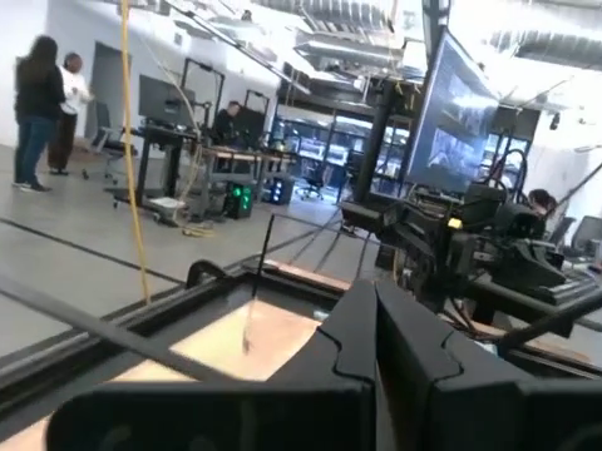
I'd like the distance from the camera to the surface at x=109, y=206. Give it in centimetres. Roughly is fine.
454 cm
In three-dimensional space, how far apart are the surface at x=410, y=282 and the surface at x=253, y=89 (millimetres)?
4861 mm
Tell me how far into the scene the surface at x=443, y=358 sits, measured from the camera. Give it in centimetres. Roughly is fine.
6 cm
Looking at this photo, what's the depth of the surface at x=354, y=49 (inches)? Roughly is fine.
198 in
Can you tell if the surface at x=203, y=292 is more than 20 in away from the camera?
Yes
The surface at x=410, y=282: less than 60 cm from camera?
No
